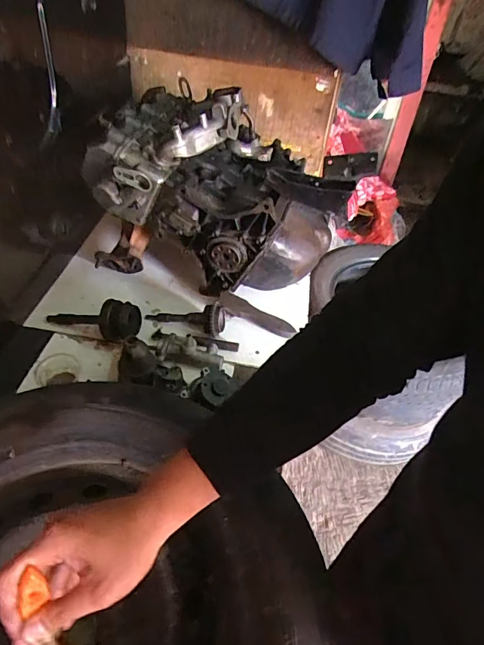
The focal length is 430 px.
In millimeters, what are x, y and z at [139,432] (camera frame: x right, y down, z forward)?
(-123, 132, 517)

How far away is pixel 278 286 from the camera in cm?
91.6

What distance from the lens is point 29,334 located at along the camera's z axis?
83.5 cm

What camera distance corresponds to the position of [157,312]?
2.960 ft

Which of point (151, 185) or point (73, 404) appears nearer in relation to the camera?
point (73, 404)

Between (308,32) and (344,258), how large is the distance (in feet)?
2.131

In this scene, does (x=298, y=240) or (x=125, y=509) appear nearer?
(x=125, y=509)

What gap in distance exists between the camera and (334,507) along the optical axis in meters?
1.329

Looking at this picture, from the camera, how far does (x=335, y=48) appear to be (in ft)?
3.069

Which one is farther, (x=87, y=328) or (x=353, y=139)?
(x=353, y=139)

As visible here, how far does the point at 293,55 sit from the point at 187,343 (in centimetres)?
70.2

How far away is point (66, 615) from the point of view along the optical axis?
13.11 inches

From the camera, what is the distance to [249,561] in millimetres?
445

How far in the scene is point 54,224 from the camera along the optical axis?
2.877 ft

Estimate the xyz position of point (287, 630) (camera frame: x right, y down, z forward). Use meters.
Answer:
(0.041, 0.279, 0.402)

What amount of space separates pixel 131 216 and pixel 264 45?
514mm

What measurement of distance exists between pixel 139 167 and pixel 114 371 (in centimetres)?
37.7

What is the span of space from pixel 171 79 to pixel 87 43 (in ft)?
0.708

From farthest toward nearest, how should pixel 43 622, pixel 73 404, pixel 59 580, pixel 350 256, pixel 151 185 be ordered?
pixel 350 256 > pixel 151 185 > pixel 73 404 > pixel 59 580 > pixel 43 622

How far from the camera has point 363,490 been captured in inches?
54.03

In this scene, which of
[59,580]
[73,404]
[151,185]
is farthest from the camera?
[151,185]

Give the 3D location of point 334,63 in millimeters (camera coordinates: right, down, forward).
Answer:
(212, -598, 962)
